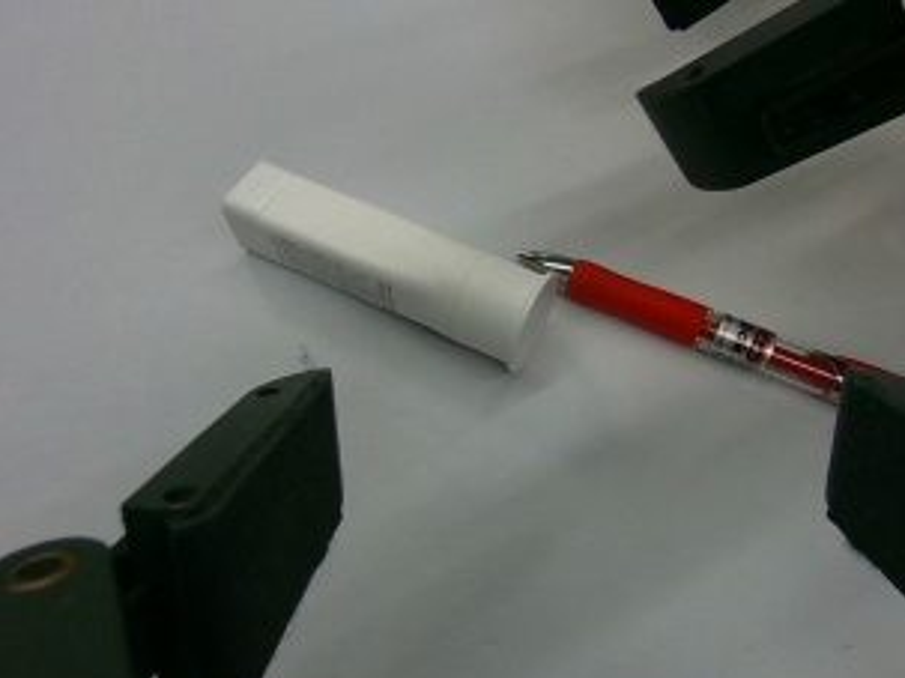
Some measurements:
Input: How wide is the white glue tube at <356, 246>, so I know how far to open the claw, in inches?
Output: 0.9 in.
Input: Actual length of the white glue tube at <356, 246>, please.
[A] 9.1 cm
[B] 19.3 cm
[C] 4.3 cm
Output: A
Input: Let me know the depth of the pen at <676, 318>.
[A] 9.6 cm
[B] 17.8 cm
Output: B
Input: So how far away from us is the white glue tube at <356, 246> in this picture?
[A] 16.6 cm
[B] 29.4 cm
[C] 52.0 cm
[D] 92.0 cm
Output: A
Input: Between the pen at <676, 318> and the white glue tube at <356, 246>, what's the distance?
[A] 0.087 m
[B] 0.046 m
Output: A
